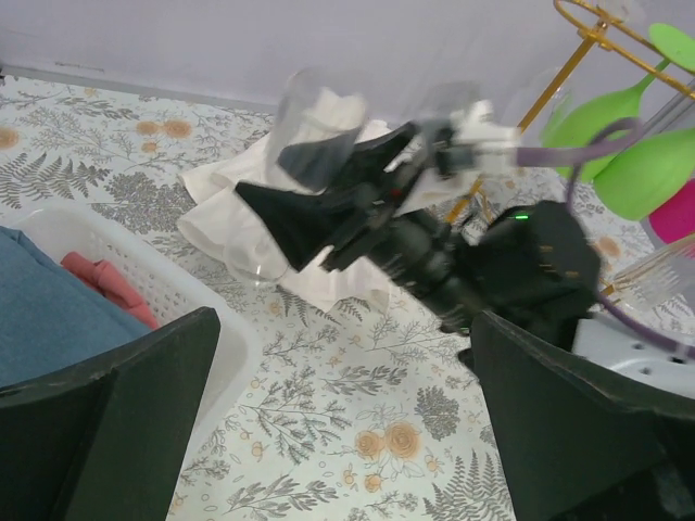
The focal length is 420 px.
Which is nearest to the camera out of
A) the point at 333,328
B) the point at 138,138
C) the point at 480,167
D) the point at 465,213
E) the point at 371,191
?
the point at 480,167

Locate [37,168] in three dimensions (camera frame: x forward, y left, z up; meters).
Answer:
(0.522, 0.391, 0.122)

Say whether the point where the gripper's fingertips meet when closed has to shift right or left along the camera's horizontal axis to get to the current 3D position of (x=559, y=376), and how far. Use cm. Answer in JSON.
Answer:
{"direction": "right", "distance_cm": 4.8}

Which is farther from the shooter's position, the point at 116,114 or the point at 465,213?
the point at 465,213

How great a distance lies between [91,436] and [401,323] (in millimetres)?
492

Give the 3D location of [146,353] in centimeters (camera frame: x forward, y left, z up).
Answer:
(10.1, 4.9, -2.1)

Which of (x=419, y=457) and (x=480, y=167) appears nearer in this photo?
(x=480, y=167)

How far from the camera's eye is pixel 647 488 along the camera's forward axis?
63 mm

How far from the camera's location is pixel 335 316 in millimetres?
533

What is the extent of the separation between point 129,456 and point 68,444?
23 millimetres

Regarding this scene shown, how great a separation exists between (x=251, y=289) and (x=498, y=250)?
13.32 inches

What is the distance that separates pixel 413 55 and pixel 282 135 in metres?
0.475

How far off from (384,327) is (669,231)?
0.378 m

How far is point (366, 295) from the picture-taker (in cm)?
53.2

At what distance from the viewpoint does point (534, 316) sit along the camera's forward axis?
0.281 meters

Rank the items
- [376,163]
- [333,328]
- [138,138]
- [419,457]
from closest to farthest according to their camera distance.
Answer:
[376,163], [419,457], [333,328], [138,138]

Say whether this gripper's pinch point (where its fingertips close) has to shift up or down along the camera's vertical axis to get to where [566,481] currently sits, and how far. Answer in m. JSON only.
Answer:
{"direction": "down", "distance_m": 0.025}

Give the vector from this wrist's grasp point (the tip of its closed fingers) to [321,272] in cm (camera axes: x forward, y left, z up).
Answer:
(37.6, 3.1, 1.0)

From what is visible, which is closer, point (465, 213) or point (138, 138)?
point (138, 138)

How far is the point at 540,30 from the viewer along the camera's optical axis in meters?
0.668

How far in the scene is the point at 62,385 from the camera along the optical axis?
0.079 meters

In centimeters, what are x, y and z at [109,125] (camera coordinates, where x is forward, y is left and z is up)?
(59.0, 34.0, 19.9)

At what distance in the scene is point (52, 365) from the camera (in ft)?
1.087

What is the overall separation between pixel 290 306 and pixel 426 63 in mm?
468

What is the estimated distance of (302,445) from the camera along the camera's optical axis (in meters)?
0.442

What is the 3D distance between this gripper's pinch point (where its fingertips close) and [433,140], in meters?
0.125

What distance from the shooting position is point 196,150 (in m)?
0.610
